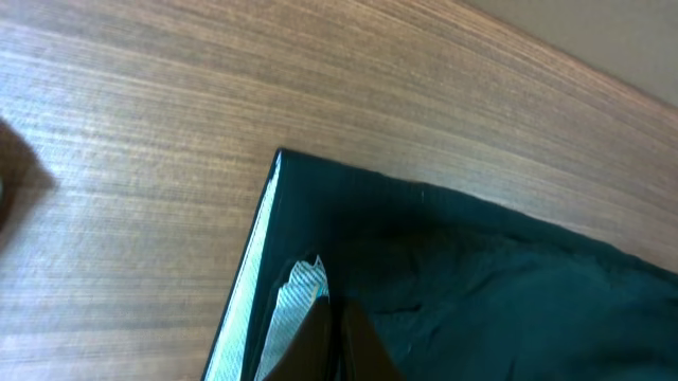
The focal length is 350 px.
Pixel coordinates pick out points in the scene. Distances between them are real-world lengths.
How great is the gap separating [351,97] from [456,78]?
86mm

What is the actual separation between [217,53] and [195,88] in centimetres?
2.3

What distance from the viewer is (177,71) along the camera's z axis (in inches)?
7.09

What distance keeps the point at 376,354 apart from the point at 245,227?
5.68 inches

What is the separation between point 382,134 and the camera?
226 mm

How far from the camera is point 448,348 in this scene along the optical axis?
0.253m

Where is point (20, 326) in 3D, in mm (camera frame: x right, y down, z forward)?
(-147, 62, 157)

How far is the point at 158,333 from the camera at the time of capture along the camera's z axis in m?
0.178

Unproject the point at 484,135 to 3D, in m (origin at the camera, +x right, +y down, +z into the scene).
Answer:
(0.109, -0.042, 0.258)

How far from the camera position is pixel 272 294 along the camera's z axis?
7.65 inches

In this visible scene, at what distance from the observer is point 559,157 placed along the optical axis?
289 millimetres

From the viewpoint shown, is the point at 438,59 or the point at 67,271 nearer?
the point at 67,271

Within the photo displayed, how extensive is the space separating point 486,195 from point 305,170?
143mm

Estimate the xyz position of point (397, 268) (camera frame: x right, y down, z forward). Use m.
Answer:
(0.039, 0.051, 0.229)

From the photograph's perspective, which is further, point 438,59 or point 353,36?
point 438,59

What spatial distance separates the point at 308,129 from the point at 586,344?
0.315 meters

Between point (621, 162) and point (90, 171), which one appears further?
point (621, 162)

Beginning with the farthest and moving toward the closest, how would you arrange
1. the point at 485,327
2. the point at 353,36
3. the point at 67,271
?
the point at 485,327, the point at 353,36, the point at 67,271

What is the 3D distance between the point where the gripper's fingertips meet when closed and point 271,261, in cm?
10.9

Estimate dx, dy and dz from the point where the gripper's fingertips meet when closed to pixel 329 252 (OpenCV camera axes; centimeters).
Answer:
(-0.5, 0.4, 11.6)

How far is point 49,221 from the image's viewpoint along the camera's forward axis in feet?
0.527

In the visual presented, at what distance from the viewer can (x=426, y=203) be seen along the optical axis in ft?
0.781

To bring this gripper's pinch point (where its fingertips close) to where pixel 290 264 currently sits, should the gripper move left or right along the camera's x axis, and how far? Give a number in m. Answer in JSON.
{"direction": "left", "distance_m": 0.027}

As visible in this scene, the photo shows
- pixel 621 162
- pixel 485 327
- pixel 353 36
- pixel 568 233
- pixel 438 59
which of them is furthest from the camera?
pixel 621 162

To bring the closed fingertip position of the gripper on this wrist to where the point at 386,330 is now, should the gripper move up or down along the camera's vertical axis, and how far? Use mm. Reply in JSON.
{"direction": "down", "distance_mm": 60}

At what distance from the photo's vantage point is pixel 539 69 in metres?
0.279

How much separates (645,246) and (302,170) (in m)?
0.358
